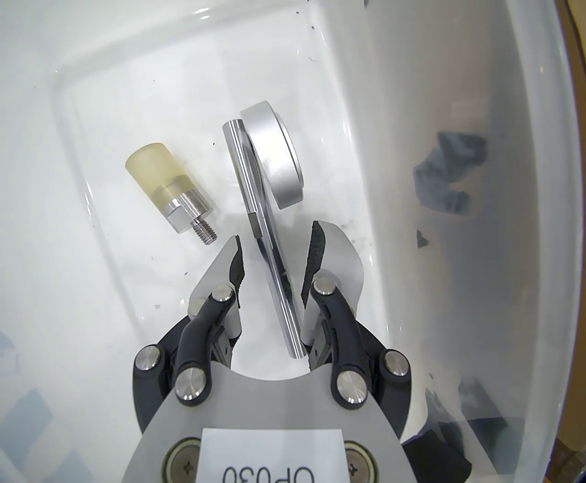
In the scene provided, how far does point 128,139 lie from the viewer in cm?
13.1

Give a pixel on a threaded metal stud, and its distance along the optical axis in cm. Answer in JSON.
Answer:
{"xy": [167, 187], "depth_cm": 11.7}

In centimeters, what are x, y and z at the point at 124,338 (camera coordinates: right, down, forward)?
(-10.9, 7.3, 15.7)

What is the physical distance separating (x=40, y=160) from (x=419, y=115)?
0.695ft

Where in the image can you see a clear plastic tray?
(403, 91)

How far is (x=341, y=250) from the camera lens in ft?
0.330

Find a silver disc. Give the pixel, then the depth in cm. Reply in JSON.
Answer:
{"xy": [275, 156], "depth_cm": 9.4}

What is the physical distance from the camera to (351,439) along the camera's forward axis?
5.0 cm

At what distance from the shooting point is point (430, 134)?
7.5 cm

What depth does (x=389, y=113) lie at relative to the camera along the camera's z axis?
0.094m

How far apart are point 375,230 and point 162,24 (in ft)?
0.562

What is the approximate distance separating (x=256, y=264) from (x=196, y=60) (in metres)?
0.124

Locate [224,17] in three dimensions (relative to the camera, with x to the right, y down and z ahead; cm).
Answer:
(-2.9, -12.2, 11.6)

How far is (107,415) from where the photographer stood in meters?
0.173

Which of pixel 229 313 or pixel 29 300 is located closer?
pixel 229 313

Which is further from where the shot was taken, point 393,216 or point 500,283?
point 393,216

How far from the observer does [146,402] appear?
0.061 meters

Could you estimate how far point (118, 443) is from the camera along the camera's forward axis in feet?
0.588

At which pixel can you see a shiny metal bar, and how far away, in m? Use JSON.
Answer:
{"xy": [257, 202], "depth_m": 0.123}

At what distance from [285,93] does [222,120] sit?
3.9 centimetres

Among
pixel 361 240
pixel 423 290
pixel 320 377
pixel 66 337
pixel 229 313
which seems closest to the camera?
pixel 320 377
